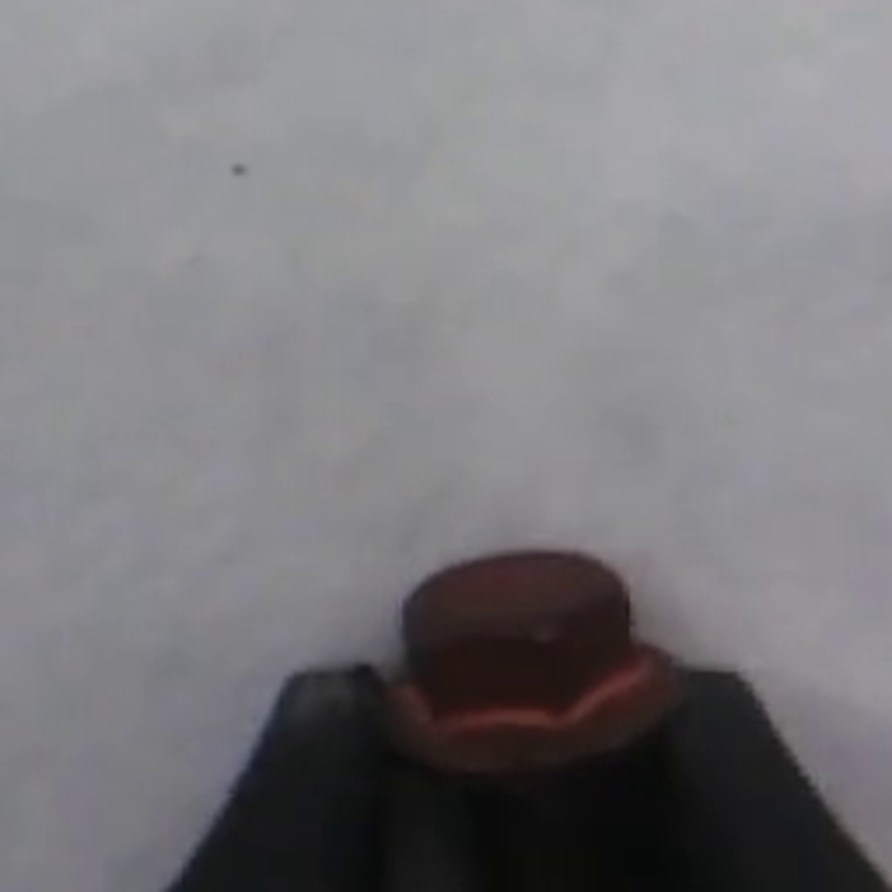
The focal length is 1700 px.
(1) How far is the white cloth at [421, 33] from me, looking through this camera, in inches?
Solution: The depth is 4.3 inches.
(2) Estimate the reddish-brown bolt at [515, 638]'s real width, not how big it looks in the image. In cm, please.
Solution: Something like 1.6 centimeters.
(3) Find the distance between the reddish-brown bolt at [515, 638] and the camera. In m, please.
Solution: 0.103 meters, roughly.
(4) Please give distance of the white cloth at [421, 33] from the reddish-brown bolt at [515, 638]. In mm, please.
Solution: approx 38 millimeters
